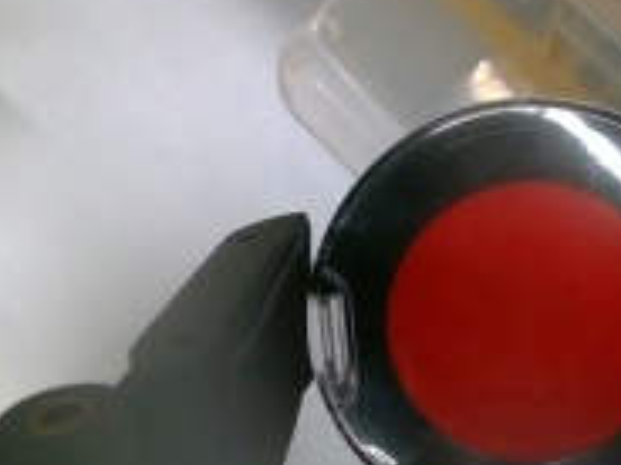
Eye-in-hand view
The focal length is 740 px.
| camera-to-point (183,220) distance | 345 millimeters |
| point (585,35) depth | 219 millimeters |
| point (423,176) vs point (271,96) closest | Point (423,176) |
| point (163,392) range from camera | 72 millimeters |
